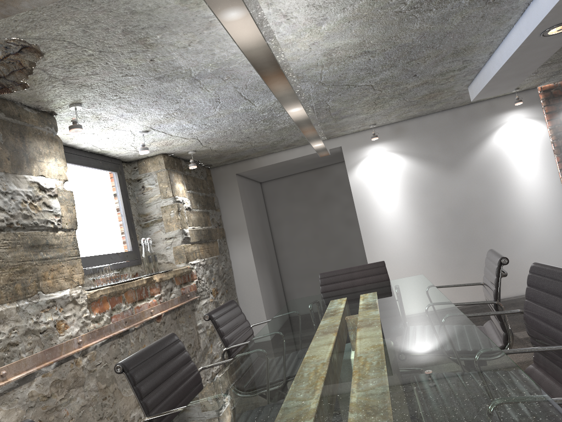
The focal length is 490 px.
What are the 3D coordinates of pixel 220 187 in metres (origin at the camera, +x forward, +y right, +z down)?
(5.85, -0.72, -0.29)

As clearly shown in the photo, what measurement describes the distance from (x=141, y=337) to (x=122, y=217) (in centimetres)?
130

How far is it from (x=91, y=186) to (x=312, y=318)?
2334mm

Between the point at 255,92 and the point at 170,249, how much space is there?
6.12 ft

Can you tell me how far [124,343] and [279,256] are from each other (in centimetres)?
410

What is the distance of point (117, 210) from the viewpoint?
166 inches

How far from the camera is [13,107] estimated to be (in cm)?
259

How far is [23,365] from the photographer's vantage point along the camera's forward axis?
2.21 m

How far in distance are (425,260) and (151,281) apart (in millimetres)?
3128

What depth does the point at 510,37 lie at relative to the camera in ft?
10.6

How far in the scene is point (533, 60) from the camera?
139 inches

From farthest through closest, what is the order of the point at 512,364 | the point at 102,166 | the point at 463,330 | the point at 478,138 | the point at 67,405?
the point at 478,138 > the point at 102,166 > the point at 67,405 > the point at 463,330 > the point at 512,364

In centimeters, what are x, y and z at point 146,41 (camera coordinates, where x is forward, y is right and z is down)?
(224, -62, -78)

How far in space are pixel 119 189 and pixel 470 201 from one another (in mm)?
3655

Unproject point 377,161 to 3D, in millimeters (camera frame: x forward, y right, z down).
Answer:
(5533, 1095, -558)

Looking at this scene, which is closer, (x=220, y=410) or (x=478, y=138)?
(x=220, y=410)

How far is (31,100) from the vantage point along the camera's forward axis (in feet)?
8.65

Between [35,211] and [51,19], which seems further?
[35,211]

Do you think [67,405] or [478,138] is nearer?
[67,405]

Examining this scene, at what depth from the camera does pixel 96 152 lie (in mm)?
4004

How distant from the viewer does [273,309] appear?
6165mm

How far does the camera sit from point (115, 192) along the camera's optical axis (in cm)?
426

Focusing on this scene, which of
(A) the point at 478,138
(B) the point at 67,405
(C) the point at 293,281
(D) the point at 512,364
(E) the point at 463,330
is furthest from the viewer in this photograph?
(C) the point at 293,281
